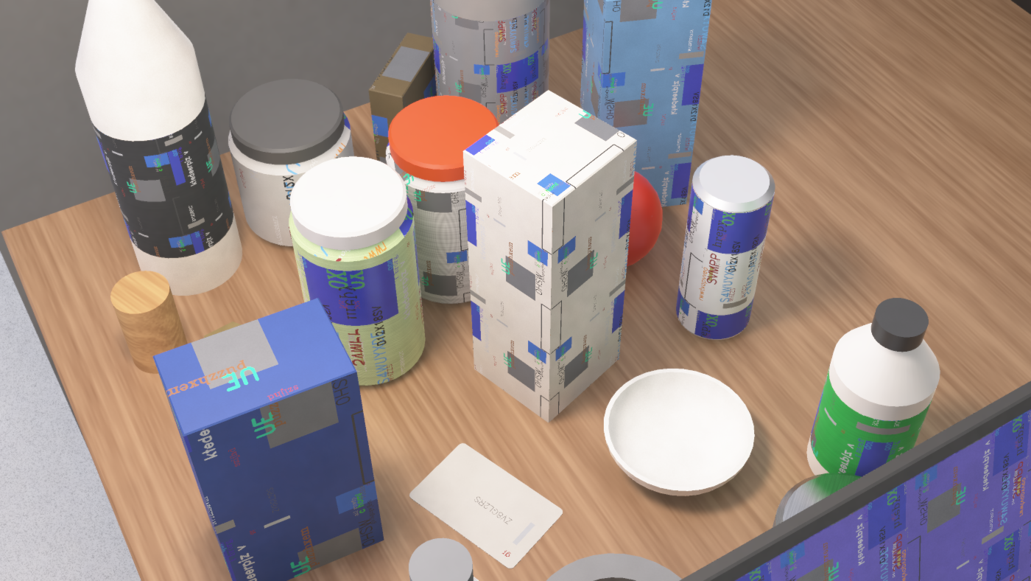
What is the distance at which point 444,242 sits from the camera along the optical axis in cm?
87.4

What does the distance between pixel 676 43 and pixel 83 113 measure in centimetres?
54.1

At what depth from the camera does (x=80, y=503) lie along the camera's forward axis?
1703 mm

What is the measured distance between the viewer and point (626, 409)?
0.847m

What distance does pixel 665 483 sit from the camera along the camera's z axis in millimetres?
817

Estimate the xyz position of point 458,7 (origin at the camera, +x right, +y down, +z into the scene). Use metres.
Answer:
(-0.040, -0.200, 0.898)

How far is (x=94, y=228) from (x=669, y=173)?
0.444 m

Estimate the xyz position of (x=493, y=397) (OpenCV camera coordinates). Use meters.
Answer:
(-0.015, 0.073, 0.871)

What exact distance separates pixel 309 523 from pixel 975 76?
70.4 centimetres

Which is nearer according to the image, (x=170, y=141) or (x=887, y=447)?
(x=887, y=447)

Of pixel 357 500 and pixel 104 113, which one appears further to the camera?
pixel 104 113

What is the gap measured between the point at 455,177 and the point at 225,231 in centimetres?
19.3

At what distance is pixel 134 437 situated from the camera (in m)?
0.851

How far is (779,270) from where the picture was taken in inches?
37.33

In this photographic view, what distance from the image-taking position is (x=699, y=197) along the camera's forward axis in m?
0.815

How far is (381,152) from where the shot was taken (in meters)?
1.004

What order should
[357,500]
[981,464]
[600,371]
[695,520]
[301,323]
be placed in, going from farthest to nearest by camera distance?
1. [600,371]
2. [695,520]
3. [357,500]
4. [301,323]
5. [981,464]
